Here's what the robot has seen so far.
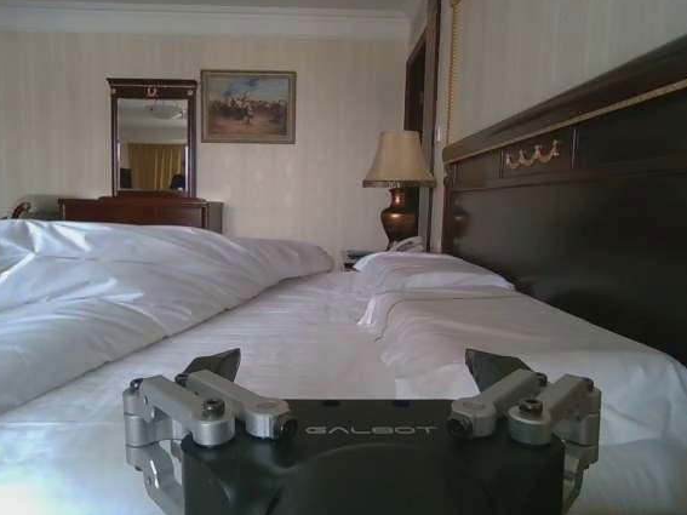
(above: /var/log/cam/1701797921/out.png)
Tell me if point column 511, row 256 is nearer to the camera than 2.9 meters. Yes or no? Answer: yes
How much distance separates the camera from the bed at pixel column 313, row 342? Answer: 1.11 meters
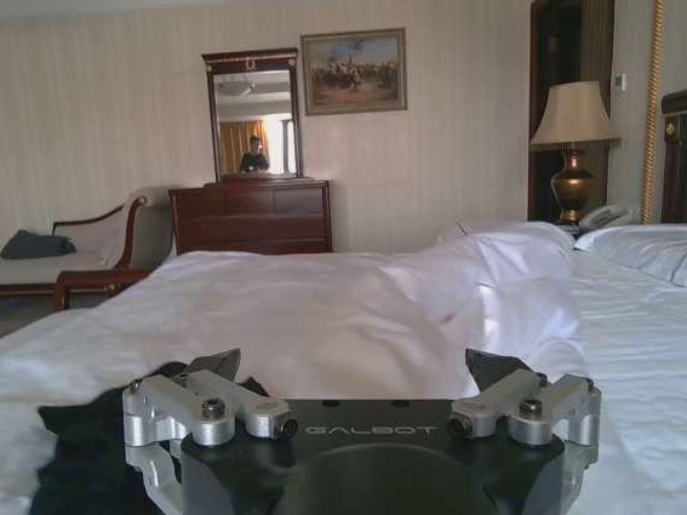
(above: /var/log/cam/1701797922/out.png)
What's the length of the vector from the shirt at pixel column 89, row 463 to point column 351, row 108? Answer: 3.44 meters
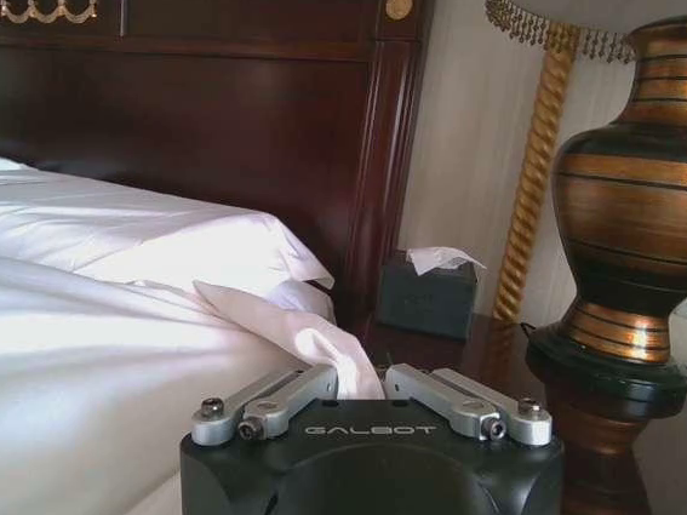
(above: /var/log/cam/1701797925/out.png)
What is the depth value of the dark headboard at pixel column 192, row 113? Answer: 0.97 meters
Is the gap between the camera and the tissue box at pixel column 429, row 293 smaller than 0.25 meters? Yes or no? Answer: no
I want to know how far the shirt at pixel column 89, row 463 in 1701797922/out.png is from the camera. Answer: 0.52 meters
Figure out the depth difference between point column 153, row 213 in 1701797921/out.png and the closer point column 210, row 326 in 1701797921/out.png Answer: 2.32 meters
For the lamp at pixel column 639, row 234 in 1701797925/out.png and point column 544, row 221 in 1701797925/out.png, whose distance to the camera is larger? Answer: point column 544, row 221 in 1701797925/out.png
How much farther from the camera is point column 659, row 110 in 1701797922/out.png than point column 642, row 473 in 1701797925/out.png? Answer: 1.71 meters
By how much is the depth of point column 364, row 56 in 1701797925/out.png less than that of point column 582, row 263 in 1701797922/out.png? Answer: 0.90 meters
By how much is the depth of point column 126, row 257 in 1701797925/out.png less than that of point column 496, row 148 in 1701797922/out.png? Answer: 3.13 meters
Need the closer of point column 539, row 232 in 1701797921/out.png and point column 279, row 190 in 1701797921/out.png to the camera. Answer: point column 539, row 232 in 1701797921/out.png
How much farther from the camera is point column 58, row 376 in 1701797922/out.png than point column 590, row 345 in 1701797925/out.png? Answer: 0.27 meters
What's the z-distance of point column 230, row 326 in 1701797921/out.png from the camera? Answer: 1.23 meters
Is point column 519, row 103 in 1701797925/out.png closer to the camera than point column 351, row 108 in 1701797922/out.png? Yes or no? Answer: yes
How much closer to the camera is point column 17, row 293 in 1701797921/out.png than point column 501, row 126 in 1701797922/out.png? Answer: 2.82 meters
